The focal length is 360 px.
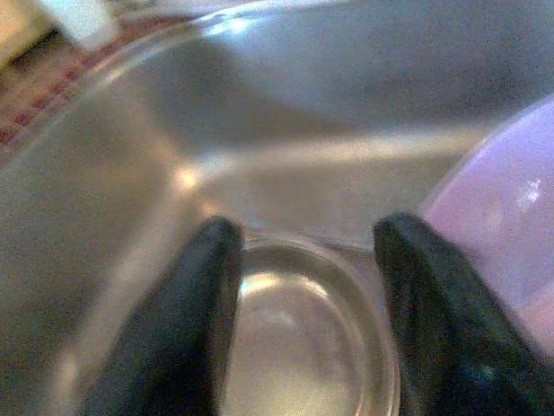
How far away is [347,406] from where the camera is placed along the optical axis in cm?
21.9

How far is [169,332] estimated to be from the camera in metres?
0.06

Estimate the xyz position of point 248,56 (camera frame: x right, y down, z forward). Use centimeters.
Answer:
(-2.2, -11.4, 27.0)

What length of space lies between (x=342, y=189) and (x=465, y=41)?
0.13 metres

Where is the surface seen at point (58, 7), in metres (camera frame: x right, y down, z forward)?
(-0.168, -0.154, 0.276)

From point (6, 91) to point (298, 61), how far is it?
0.22 metres

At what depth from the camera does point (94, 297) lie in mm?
291

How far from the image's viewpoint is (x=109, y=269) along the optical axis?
0.31m

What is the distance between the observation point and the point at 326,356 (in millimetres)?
239

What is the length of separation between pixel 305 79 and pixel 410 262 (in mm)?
225

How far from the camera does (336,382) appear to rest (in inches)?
8.98

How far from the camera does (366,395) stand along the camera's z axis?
215 millimetres

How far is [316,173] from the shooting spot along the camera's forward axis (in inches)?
12.50

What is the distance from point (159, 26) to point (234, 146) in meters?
0.12

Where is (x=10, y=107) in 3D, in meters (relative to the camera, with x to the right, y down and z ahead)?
(-0.192, -0.072, 0.259)

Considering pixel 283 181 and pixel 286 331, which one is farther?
pixel 283 181

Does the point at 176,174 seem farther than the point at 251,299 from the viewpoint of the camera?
Yes

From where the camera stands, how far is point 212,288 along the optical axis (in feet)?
0.22

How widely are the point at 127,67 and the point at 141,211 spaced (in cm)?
12.6

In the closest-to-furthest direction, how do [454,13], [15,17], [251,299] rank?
1. [454,13]
2. [251,299]
3. [15,17]

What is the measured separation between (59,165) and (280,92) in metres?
0.18

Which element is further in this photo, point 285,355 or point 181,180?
point 181,180

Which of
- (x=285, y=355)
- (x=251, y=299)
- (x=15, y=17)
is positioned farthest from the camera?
(x=15, y=17)
